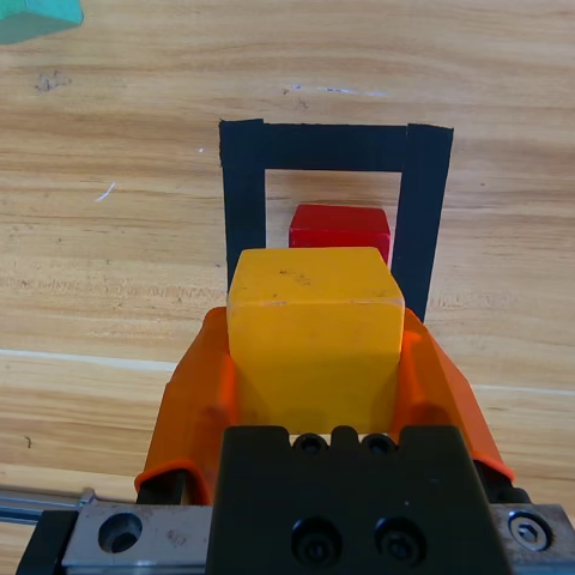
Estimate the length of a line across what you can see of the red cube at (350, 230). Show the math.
Physical span ≈ 4.0 cm
Edge pixels: (291, 220), (391, 237)
Apparent span = √((391 - 291)² + (237 - 220)²) = 101 px
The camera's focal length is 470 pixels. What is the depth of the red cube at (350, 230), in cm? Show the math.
Distance = focal length × physical span / apparent span = 470 × 4.0 / 101 = 18.6 cm
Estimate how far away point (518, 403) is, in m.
0.254
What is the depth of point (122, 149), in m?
0.219
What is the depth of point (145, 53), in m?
0.201
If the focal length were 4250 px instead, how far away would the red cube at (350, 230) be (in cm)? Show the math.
Distance = focal length × physical span / apparent span = 4250 × 4.0 / 101 = 168.3 cm
